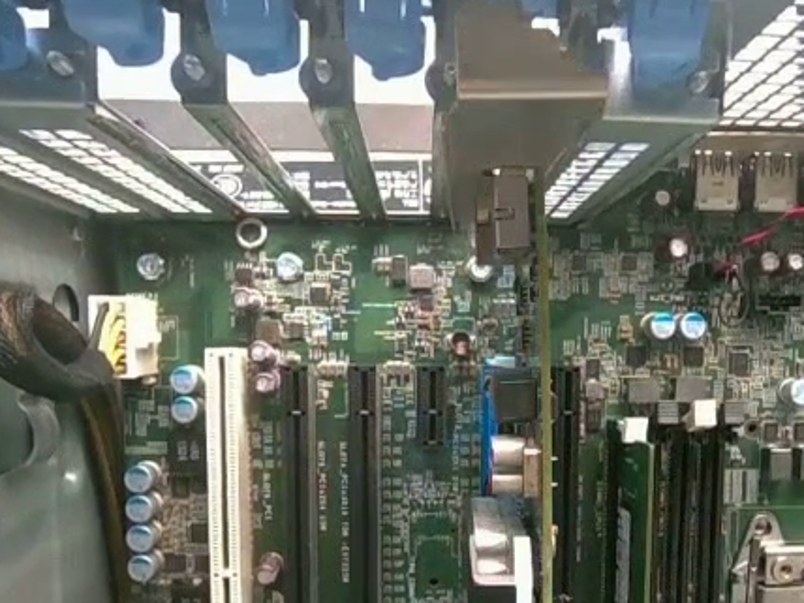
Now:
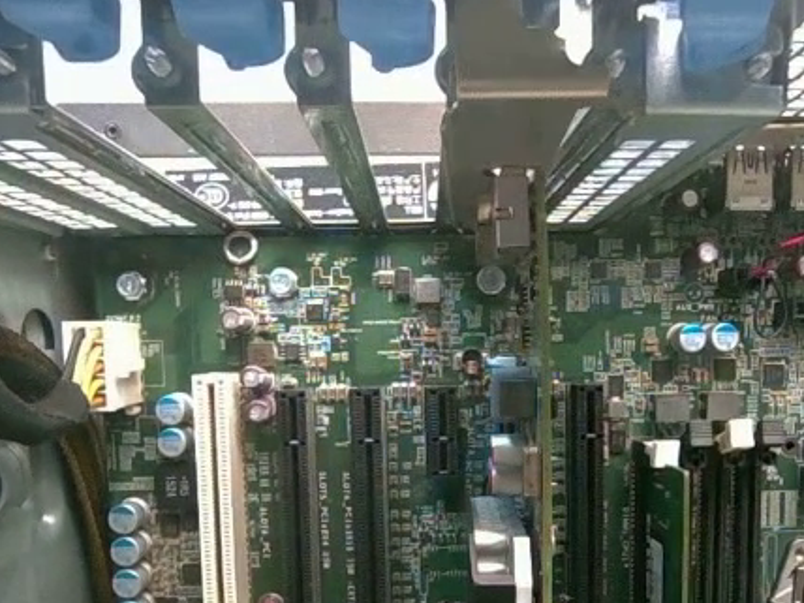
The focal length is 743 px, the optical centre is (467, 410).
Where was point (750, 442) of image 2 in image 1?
[713, 421]
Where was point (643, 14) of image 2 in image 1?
[602, 36]
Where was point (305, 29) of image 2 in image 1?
[317, 43]
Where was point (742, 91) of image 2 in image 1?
[685, 102]
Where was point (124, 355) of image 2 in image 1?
[144, 328]
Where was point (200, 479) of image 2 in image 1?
[209, 444]
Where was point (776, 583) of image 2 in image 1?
[738, 555]
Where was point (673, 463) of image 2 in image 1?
[642, 438]
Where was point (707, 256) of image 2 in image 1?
[677, 251]
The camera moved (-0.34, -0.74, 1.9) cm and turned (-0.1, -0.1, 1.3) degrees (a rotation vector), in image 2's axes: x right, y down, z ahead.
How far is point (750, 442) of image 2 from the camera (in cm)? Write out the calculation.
Same point in image 1: (713, 421)
Lens distortion: small
Corrected for the turn = (713, 421) rotated by (0.1, 0.1, -1.3) degrees = (715, 414)
Disparity in x = 715 - 750 = -35 px
Pixels from centre = 715 - 467 = 248 px
Depth = (focal length * move right - pixels from centre * move ahead) / disparity = (743 * (-0.34) - 248 * 1.9) / (-35) = (-252.62 - 471.2) / (-35) = -723.82 / (-35) = 20.7 cm
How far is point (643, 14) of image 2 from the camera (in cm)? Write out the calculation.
Same point in image 1: (602, 36)
Lens distortion: small
Corrected for the turn = (602, 36) rotated by (0.1, 0.1, -1.3) degrees = (595, 31)
Disparity in x = 595 - 643 = -48 px
Pixels from centre = 595 - 467 = 128 px
Depth = (focal length * move right - pixels from centre * move ahead) / disparity = (743 * (-0.34) - 128 * 1.9) / (-48) = (-252.62 - 243.2) / (-48) = -495.82 / (-48) = 10.3 cm
